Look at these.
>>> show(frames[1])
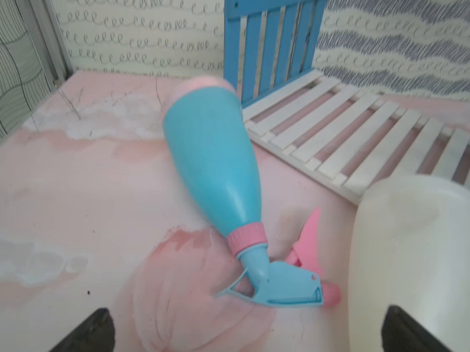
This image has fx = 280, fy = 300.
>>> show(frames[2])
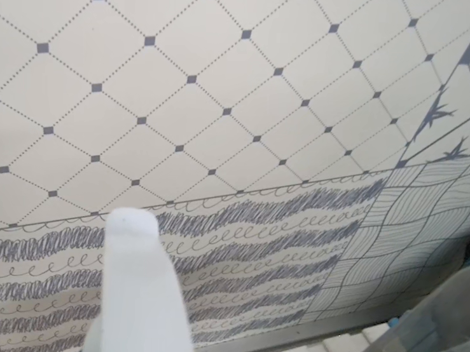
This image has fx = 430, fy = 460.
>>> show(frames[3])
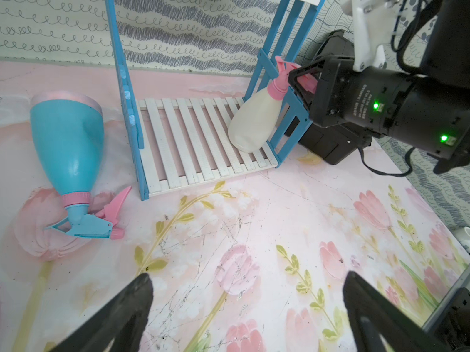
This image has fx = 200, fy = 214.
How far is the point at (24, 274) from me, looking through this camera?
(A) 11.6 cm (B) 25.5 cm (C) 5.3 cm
B
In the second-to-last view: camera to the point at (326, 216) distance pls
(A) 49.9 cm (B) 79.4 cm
A
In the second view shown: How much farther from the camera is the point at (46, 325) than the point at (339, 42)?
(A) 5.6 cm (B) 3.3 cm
A
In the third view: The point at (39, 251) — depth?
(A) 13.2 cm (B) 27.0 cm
B
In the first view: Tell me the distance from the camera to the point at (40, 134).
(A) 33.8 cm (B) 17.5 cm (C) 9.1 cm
A
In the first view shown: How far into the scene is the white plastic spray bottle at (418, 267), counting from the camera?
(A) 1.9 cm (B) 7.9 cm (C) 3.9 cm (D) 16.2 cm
D
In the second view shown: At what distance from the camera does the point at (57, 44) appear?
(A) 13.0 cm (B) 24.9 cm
B
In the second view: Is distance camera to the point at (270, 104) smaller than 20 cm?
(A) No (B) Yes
A
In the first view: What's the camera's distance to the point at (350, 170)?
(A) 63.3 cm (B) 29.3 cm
B
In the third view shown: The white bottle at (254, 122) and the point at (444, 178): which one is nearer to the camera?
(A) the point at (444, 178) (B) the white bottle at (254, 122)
B
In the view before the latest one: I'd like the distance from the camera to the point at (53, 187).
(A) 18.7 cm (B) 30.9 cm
B
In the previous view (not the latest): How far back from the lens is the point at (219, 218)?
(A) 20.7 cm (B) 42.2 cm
B
